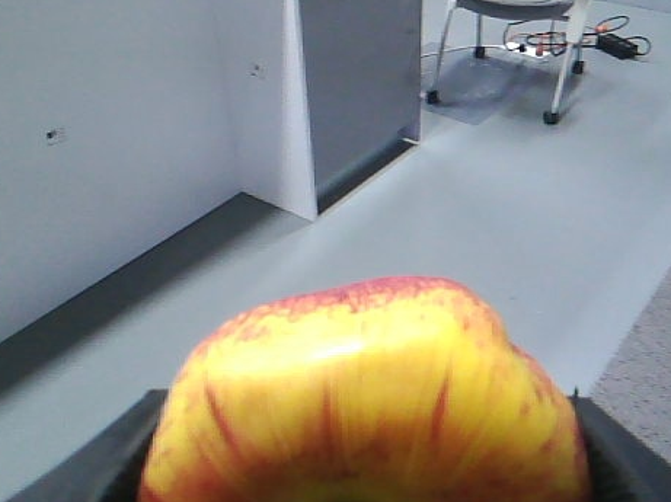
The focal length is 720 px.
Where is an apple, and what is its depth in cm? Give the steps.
Position in the image: (366, 469)
Opposite edges: (147, 456), (584, 456)
Apparent size = 584 - 147 = 437 px
Actual size: about 5.7 cm
Depth = focal length * actual size / apparent size = 720 * 5.7 / 437 = 9.4 cm
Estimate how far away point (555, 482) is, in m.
0.091
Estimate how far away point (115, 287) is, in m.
2.035
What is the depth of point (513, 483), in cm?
9.0
